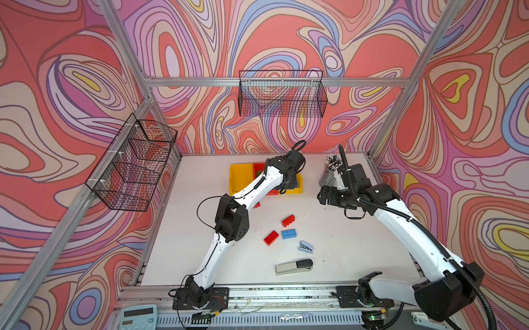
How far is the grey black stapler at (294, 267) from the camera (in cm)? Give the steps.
Actual span ≈ 15.7 cm
Opposite edges: (274, 270), (313, 264)
Span in the image = sqrt((313 - 274)^2 + (270 - 264)^2) = 39 px
Focal length ≈ 200 px
Depth = focal length * actual span / span in the image = 200 * 15.7 / 39 = 80.5 cm
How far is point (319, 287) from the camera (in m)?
0.78
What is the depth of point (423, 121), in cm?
86.8
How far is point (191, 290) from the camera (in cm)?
64.9
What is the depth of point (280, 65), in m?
0.91
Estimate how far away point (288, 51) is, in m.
0.88
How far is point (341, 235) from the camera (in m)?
0.91
